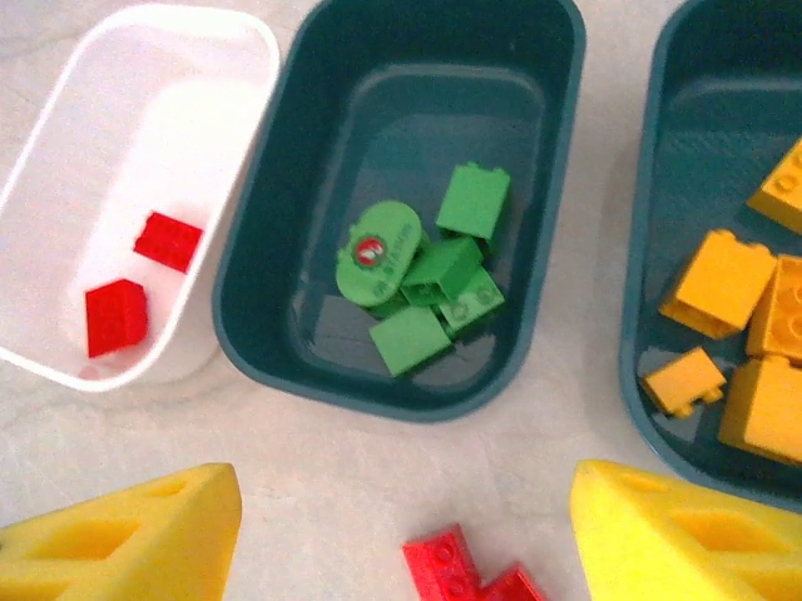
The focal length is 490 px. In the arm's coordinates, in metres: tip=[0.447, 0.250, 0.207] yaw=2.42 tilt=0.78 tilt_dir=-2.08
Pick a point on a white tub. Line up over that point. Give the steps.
White tub: at (50, 177)
Where the gripper would land: (473, 465)
Error right in the image ~ -0.275 m
Error up in the image ~ 0.192 m
Image right, in the arm's axes = (cos(yaw), sin(yaw)) = (cos(2.42), sin(2.42)) = (-0.751, 0.661)
Image up, in the arm's axes = (-sin(yaw), cos(yaw)) = (-0.661, -0.751)
Move = error right * image right + error up * image up = -0.275 * (-0.751, 0.661) + 0.192 * (-0.661, -0.751) = (0.080, -0.326) m
New position = tip + move = (0.447, 0.250) + (0.080, -0.326) = (0.527, -0.076) m
Distance to move = sqrt(0.080**2 + (-0.326)**2) = 0.336 m
Lined up before the move (within 0.02 m)? 0.336 >= 0.02, so no
